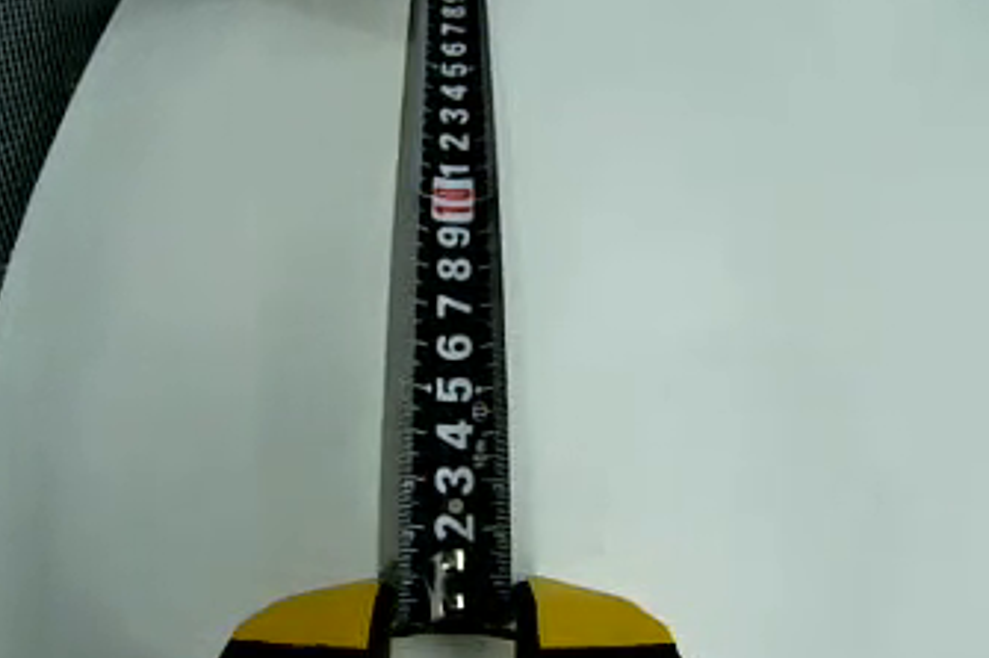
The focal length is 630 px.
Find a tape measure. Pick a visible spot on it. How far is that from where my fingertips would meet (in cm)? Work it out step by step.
Where the fingertips would meet: at (471, 557), depth ~ 12.5 cm
Tape measure: at (450, 326), depth ~ 13.0 cm
Ahead = object depth - fingertip depth = 13.0 - 12.5 = 0.5 cm
Right of the fingertips ~ -0.5 cm
Down from the fingertips ~ -5.1 cm
Total distance = sqrt(ahead**2 + right**2 + down**2) = sqrt(0.5**2 + (-0.5)**2 + (-5.1)**2) = 5.1 cm
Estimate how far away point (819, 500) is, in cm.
13.2
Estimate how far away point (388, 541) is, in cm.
12.7
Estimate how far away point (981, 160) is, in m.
0.187
